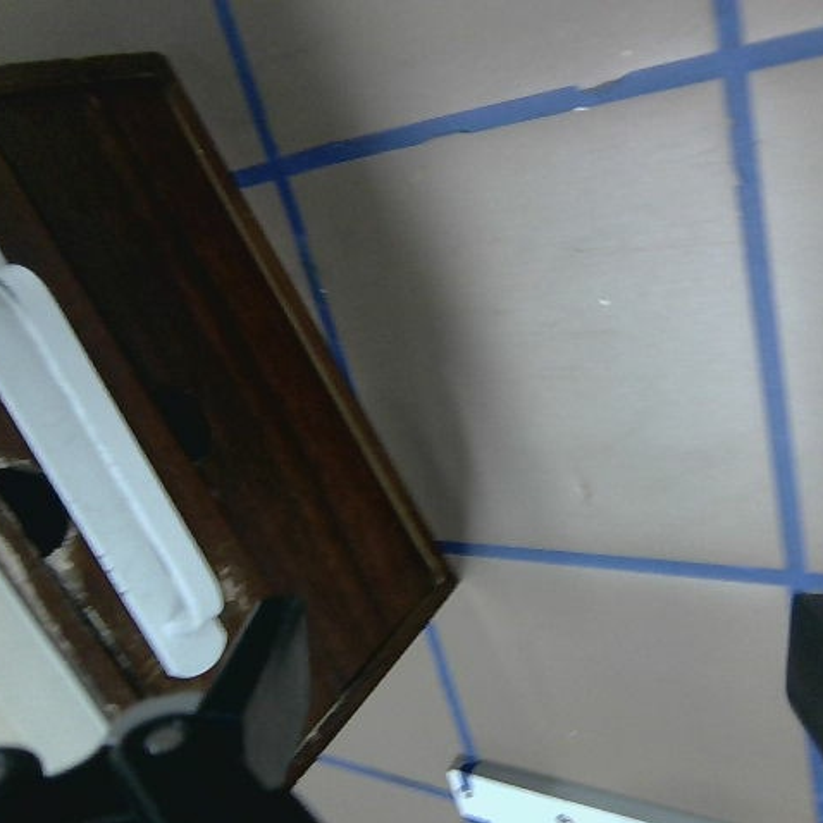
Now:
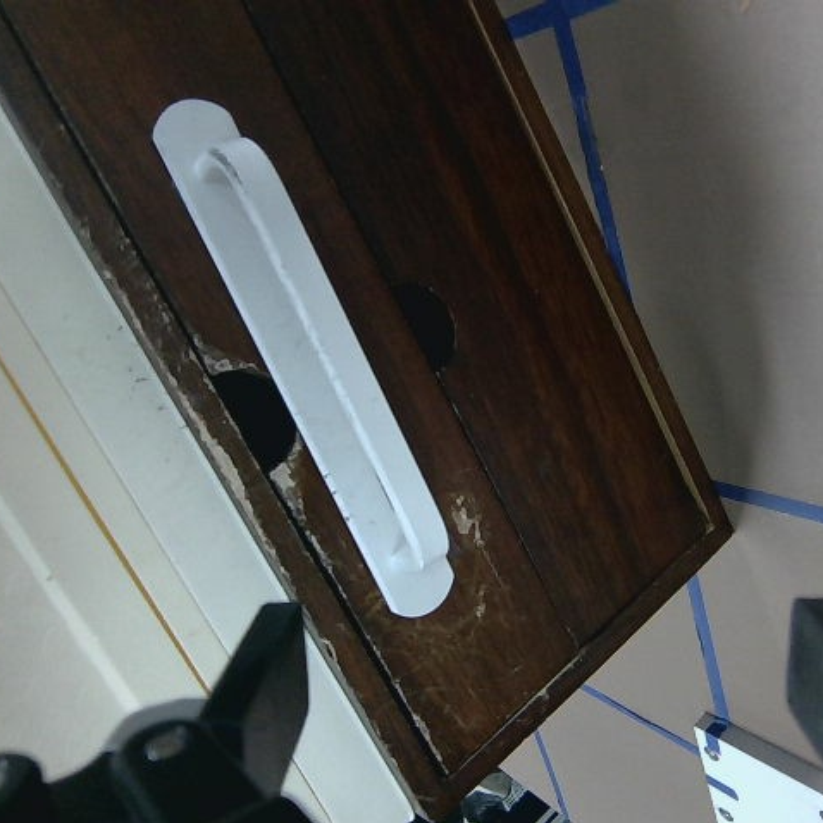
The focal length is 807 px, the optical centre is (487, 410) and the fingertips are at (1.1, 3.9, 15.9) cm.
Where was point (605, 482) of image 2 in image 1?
[349, 548]
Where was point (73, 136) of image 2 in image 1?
out of view
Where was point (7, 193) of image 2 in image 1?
out of view
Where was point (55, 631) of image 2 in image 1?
out of view
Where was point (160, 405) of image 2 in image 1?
out of view
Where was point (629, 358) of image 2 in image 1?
[358, 445]
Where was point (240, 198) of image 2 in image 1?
[17, 315]
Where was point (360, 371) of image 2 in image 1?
[136, 458]
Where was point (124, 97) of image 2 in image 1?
out of view
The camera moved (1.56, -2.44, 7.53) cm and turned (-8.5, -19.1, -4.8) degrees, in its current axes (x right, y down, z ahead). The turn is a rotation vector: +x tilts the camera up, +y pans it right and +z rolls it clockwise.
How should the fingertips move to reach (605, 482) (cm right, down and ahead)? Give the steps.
Same point in image 1: (349, 548)
Lens distortion: small
Corrected for the turn = (349, 548) rotated by (8.5, 19.1, 4.8) degrees = (615, 425)
Shift in y = 425 − 482 = -57 px
Pixels from centre = 425 − 410 = 15 px
Depth = (focal length × move down − pixels from centre × move ahead) ÷ shift = (807 × (-2.44) − 15 × 7.53) ÷ (-57) = (-1969.08 − 112.95) ÷ (-57) = -2082.03 ÷ (-57) = 36.5 cm
Right of the camera = (x − centre x) × depth ÷ focal length = (605 − 487) × 36.5 ÷ 807 = 5.3 cm
Down from the camera = (y − centre y) × depth ÷ focal length = (482 − 410) × 36.5 ÷ 807 = 3.3 cm
Offset = (right, down, depth) − fingertips = (5.3, 3.3, 36.5) − (1.1, 3.9, 15.9) = (4.2, -0.6, 20.6) cm
Would the fingertips close on that exact spot? no
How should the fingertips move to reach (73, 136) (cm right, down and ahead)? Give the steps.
Same point in image 1: out of view, so can't triangulate
Depth by eye ≈ 26.3 cm
Right of the camera = (x − centre x) × depth ÷ focal length = (73 − 487) × 26.3 ÷ 807 = -13.5 cm
Down from the camera = (y − centre y) × depth ÷ focal length = (136 − 410) × 26.3 ÷ 807 = -8.9 cm
Offset = (right, down, depth) − fingertips = (-13.5, -8.9, 26.3) − (1.1, 3.9, 15.9) = (-14.6, -12.8, 10.4) cm
Would the fingertips close on that exact spot? no
